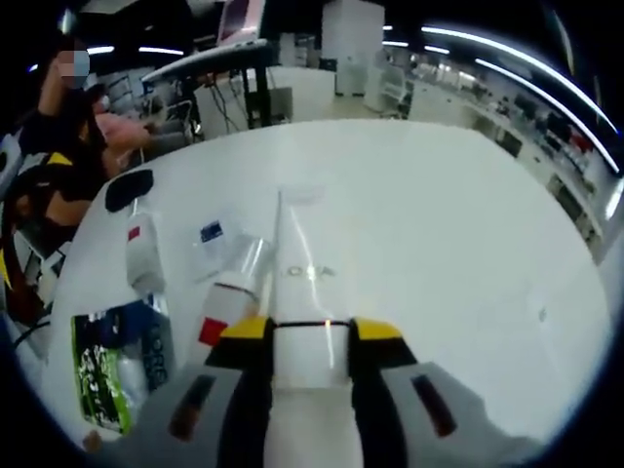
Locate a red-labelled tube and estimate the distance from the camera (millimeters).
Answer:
(226, 297), 107 millimeters

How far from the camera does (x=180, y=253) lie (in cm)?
15.8

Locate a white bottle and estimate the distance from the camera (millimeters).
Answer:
(142, 251), 125 millimeters

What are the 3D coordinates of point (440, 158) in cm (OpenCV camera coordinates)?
(22.7, -12.7, 29.2)

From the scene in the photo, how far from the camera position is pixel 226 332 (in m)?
0.081

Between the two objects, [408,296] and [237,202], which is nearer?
[408,296]

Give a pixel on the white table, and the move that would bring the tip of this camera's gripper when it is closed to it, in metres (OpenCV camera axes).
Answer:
[438,244], offset (0.108, -0.043, 0.038)

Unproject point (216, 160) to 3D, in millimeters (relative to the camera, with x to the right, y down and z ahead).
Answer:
(-142, -106, 273)

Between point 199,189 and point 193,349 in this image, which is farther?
point 199,189

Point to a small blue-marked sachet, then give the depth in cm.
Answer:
(210, 232), 17.4 cm

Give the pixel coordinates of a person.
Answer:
(49, 146)

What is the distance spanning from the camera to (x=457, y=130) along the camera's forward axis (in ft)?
1.506

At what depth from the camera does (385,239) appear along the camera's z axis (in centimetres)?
17.0

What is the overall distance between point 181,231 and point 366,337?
7.35 inches

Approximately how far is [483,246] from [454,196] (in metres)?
0.083

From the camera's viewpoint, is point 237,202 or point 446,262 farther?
point 237,202

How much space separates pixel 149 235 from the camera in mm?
143

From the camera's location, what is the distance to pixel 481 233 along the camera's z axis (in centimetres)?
17.4

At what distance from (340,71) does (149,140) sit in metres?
3.857

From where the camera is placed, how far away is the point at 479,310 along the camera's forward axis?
4.62 inches

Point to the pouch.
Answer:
(102, 375)

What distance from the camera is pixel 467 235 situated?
173 millimetres

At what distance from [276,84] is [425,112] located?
6.149 ft
